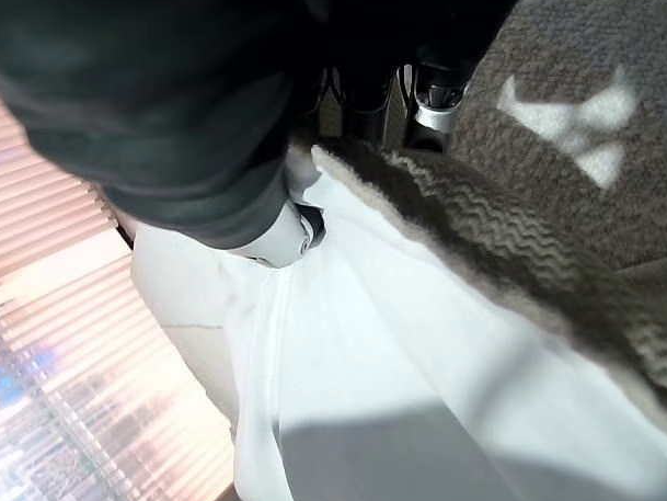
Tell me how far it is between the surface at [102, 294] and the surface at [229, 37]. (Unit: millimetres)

about 1276 mm

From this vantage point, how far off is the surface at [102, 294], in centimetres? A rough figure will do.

about 108 cm

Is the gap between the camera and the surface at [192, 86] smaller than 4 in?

yes

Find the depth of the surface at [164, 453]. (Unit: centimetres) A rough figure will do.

about 110 cm

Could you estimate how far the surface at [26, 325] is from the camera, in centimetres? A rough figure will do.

about 96 cm

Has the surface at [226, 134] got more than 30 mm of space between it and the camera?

yes

